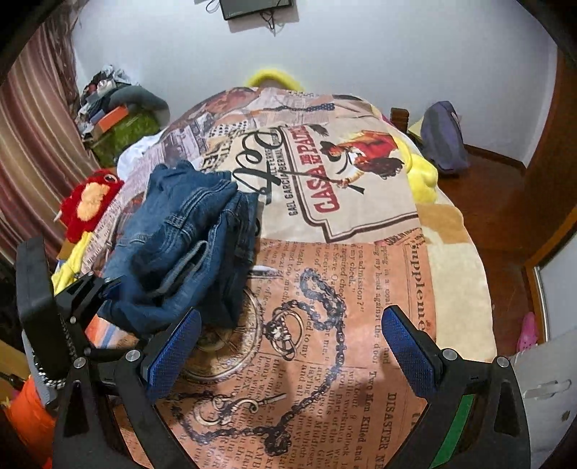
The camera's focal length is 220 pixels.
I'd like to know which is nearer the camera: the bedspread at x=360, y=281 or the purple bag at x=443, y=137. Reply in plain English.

That would be the bedspread.

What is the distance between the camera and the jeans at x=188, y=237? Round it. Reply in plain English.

Somewhere near 22 centimeters.

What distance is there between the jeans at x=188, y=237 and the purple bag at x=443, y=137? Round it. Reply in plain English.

Looks like 143 centimeters.

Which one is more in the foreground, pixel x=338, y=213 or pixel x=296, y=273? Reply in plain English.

Pixel x=296, y=273, it seems.

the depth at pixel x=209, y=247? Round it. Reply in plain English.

It's roughly 22 centimeters from the lens.

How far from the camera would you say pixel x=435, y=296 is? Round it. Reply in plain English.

22 centimeters, roughly.

